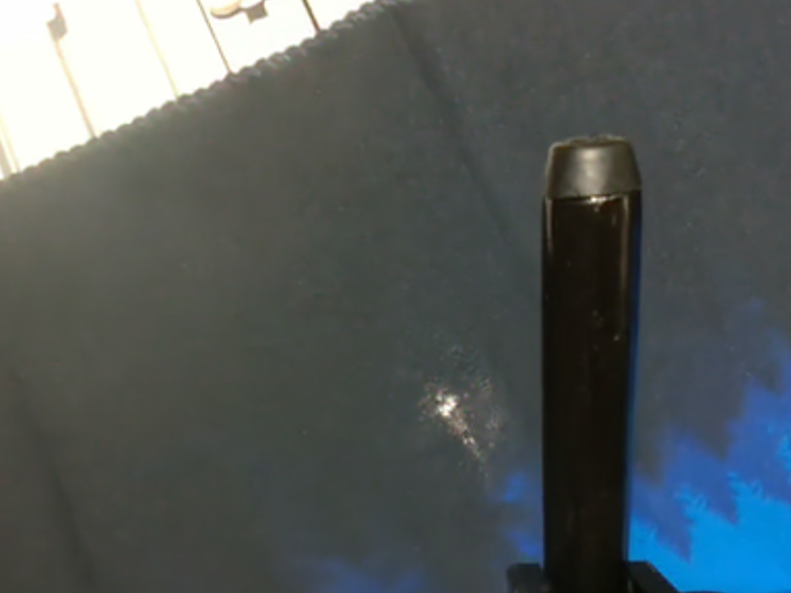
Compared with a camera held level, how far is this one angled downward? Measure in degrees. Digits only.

75

